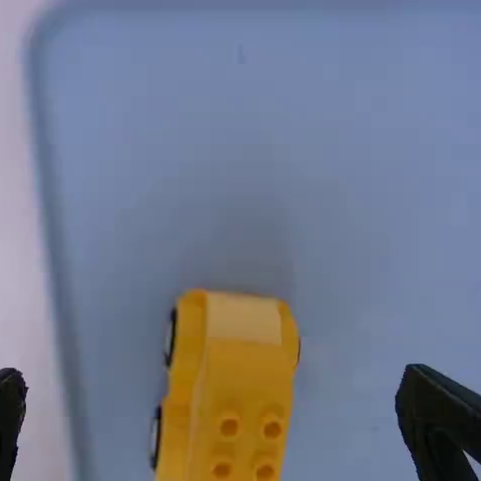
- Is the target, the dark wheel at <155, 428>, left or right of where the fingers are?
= left
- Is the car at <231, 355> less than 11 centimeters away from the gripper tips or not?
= yes
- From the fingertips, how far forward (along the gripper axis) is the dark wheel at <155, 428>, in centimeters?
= 6.5
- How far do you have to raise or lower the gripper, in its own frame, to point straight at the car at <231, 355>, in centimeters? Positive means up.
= -3.2
